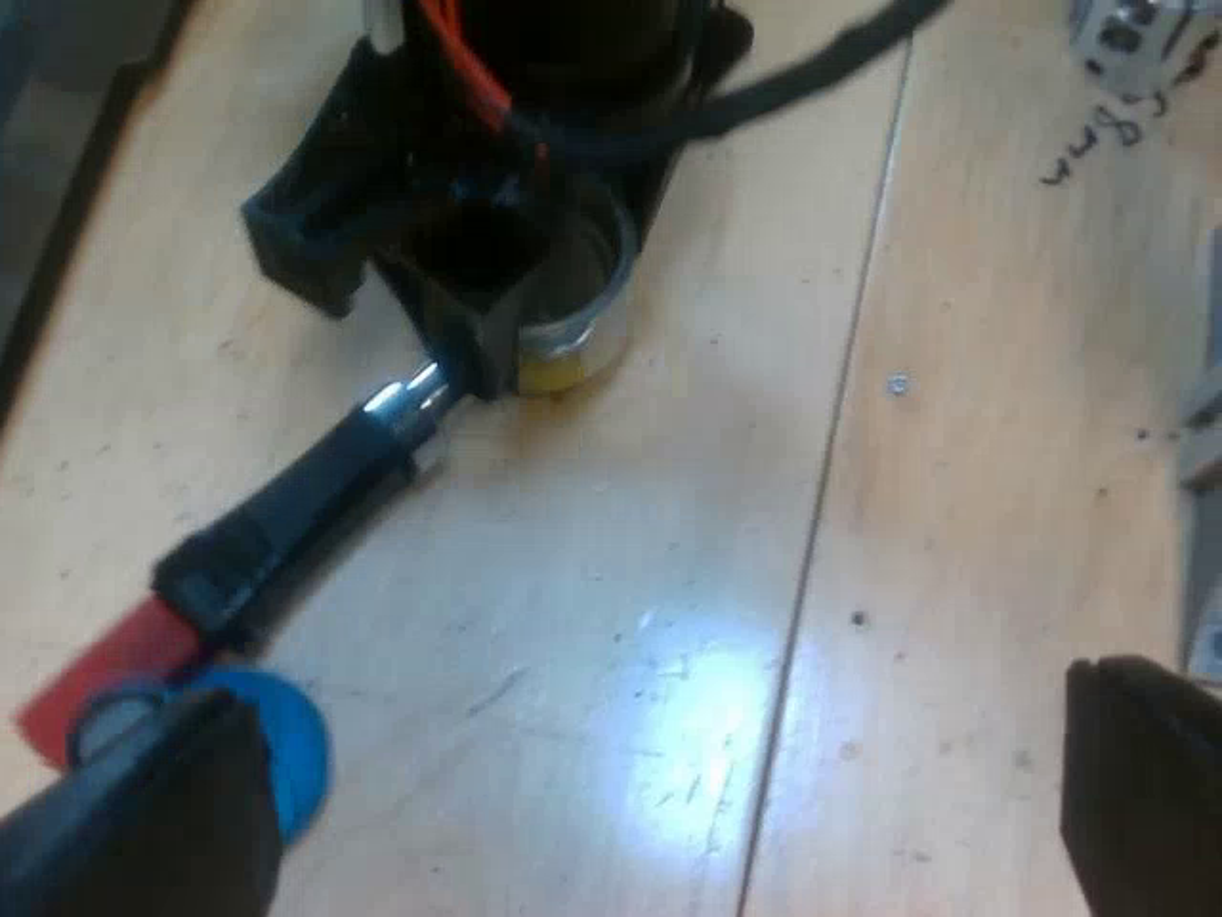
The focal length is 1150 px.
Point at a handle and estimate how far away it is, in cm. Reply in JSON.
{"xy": [222, 572], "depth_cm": 30.2}
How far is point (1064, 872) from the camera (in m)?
0.296
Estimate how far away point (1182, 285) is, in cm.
34.6
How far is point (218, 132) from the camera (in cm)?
37.5
